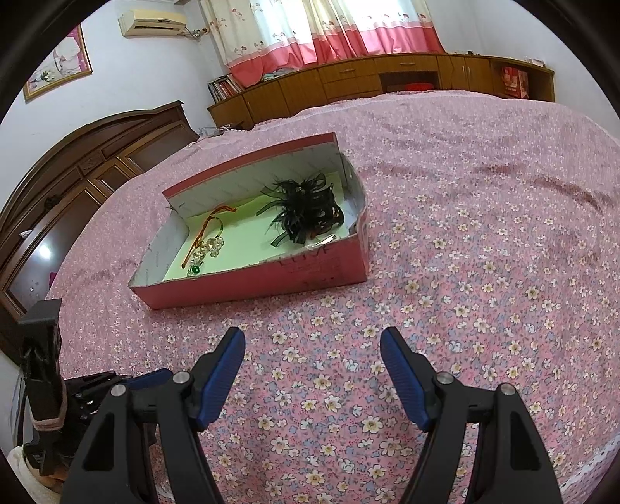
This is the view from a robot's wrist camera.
- the depth at the box near [271, 279], in centimeters? No need to be exact.
- That's 20 centimeters.
- Find the distance between the box near [271, 279] and pixel [407, 339]. Measure in centimeters. No need to be exact.
- It comes to 12 centimeters.
- Could you estimate how far pixel [438, 311] is from the camera, in centimeters? No need to be exact.
- The camera is 15 centimeters from pixel [438, 311].
- What's the depth to pixel [297, 96], in centimeters? No need to be exact.
- Looks like 174 centimeters.
